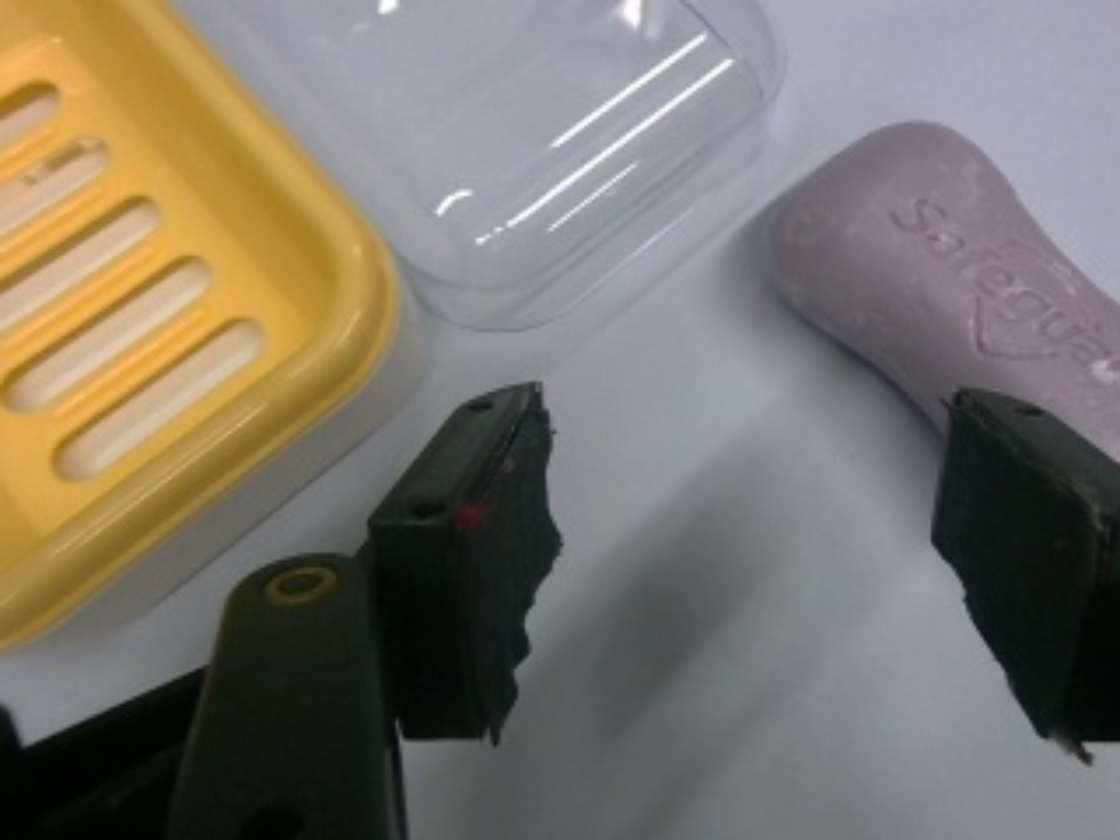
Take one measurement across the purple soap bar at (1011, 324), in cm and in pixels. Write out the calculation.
Real size: about 3.6 cm
Opposite edges: (925, 411), (1069, 267)
Size in the image = sqrt((1069 - 925)^2 + (411 - 267)^2) = 204 px
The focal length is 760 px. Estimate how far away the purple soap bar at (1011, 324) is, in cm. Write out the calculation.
Distance = focal length * real size / size in the image = 760 * 3.6 / 204 = 13.4 cm
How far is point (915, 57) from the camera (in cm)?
18.5
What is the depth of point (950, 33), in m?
0.19
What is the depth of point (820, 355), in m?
0.16
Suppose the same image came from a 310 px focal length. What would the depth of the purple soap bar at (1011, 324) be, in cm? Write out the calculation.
Distance = focal length * real size / size in the image = 310 * 3.6 / 204 = 5.5 cm
